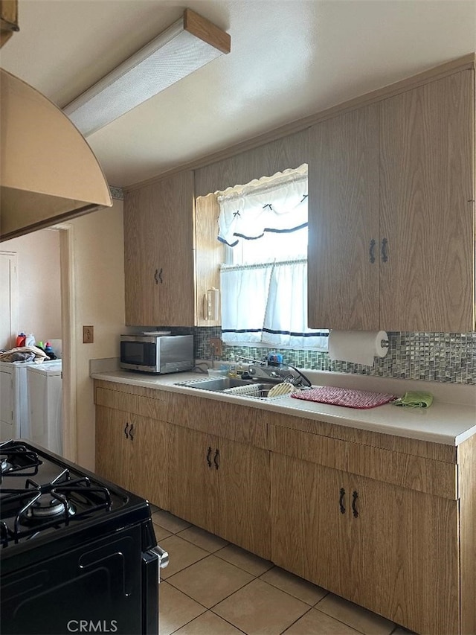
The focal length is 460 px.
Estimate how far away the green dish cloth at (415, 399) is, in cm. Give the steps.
Endpoints: (393, 400), (432, 402)
True size ≈ 18.0 cm
Apparent size = sqrt((432 - 393)^2 + (402 - 400)^2) = 39 px
Depth = focal length * true size / apparent size = 460 * 18.0 / 39 = 212.3 cm
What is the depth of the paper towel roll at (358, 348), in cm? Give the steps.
Endpoints: (327, 348), (388, 347)
True size ≈ 29.8 cm
Apparent size = sqrt((388 - 327)^2 + (348 - 347)^2) = 61 px
Depth = focal length * true size / apparent size = 460 * 29.8 / 61 = 224.7 cm
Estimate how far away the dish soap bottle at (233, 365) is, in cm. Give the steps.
Endpoints: (233, 352), (231, 377)
True size ≈ 17.4 cm
Apparent size = sqrt((233 - 231)^2 + (377 - 352)^2) = 25 px
Depth = focal length * true size / apparent size = 460 * 17.4 / 25 = 320.2 cm
